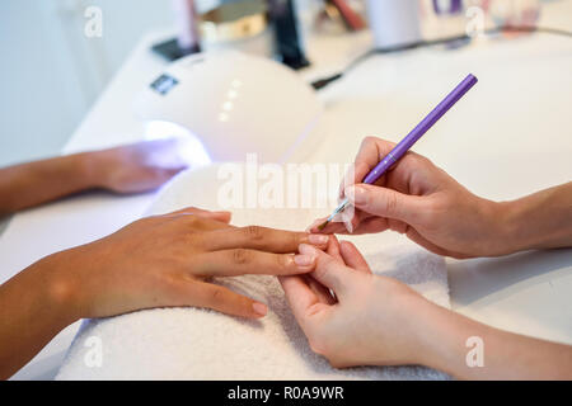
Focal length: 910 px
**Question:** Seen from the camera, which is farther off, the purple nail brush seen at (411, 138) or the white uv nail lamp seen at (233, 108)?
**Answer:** The white uv nail lamp

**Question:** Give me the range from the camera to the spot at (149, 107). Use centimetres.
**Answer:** About 85.7 cm

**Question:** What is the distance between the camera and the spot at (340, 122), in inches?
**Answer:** About 36.2 in

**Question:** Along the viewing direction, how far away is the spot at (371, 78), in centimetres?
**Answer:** About 101.2 cm

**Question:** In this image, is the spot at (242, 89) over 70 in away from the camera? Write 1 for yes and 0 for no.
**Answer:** 0

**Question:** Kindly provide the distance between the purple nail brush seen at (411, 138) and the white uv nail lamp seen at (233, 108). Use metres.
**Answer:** About 0.230 m

